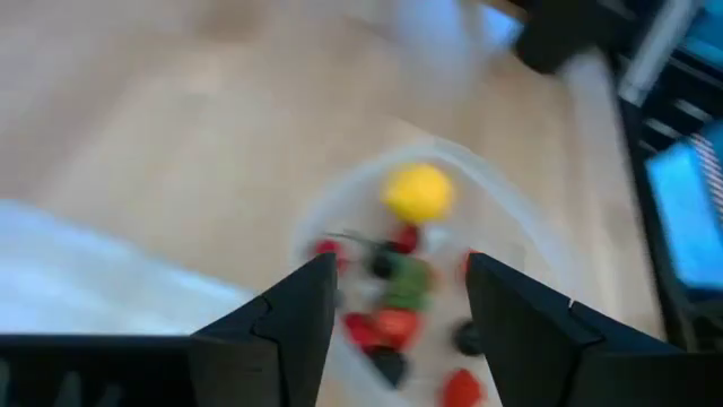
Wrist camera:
* **sideways move to the container seen at (493, 224):** right by 9.9cm
* **forward reach from the fingertips to the container seen at (493, 224):** 19.4cm
